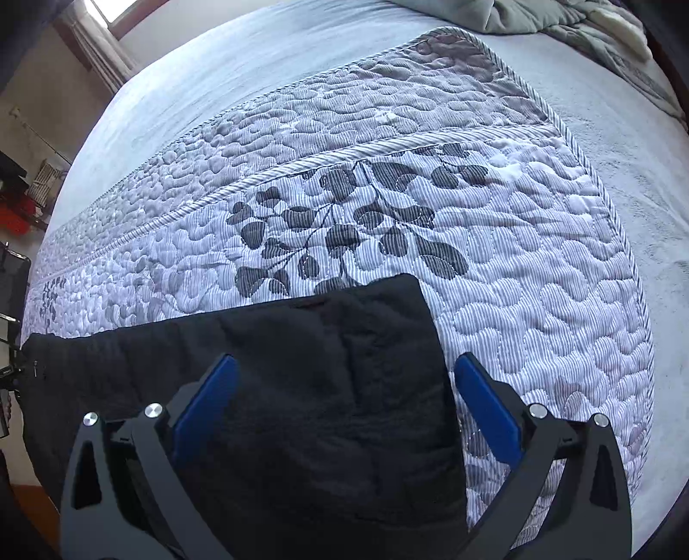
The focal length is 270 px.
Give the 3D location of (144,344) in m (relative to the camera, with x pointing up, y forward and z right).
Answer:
(-0.045, 0.148, -0.148)

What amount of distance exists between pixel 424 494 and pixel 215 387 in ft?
0.332

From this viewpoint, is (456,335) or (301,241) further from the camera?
(301,241)

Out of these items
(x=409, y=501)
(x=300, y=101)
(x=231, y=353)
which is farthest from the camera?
(x=300, y=101)

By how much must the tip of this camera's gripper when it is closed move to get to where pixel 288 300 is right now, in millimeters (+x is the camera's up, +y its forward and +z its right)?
(28, 5, -31)

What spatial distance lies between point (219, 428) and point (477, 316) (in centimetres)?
14.6

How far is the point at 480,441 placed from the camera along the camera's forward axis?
94 millimetres

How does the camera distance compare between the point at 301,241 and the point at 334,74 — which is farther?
the point at 334,74

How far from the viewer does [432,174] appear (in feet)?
0.482

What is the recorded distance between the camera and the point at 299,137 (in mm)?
185

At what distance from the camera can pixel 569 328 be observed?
0.325ft

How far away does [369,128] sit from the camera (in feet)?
0.559

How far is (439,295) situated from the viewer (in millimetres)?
125

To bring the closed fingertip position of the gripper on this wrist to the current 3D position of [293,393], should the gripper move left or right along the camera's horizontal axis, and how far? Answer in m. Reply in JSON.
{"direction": "left", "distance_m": 0.027}

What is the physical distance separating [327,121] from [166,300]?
19.0 centimetres

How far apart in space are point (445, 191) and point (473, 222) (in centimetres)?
2.5

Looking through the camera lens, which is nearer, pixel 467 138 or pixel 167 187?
pixel 467 138

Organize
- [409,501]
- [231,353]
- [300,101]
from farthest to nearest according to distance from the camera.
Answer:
[300,101] > [231,353] > [409,501]

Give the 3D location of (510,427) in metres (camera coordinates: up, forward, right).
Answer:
(-0.046, 0.063, 0.052)

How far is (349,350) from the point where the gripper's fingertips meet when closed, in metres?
0.012

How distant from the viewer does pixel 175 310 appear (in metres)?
0.163

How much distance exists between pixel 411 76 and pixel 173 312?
11.17 inches

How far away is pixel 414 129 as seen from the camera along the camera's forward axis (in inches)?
6.33

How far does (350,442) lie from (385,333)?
0.174 feet

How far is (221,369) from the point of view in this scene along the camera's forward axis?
0.100m

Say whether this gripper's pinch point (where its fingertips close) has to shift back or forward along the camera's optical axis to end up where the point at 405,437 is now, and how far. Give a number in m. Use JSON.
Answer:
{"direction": "back", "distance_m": 0.030}

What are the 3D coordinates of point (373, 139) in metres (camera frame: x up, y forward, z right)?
(0.102, 0.167, 0.019)
